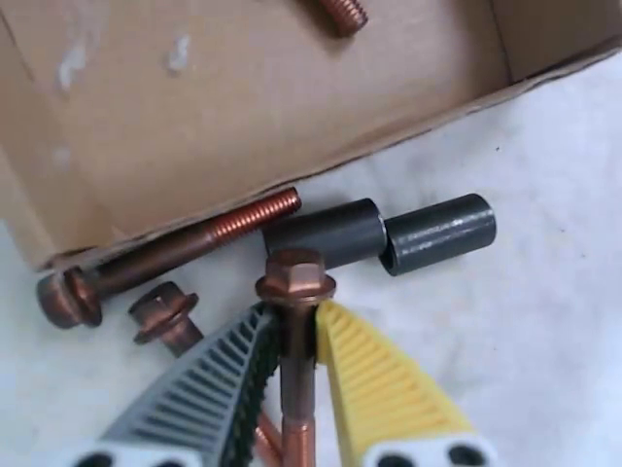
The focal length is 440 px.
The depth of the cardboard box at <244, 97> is 14.8 centimetres.
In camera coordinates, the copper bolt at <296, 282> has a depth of 11.5 centimetres.
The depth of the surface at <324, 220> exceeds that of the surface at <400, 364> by 4.5 centimetres.
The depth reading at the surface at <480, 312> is 16.5 centimetres.
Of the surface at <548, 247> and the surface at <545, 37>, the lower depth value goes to the surface at <545, 37>.
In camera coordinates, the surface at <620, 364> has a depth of 17.3 centimetres.
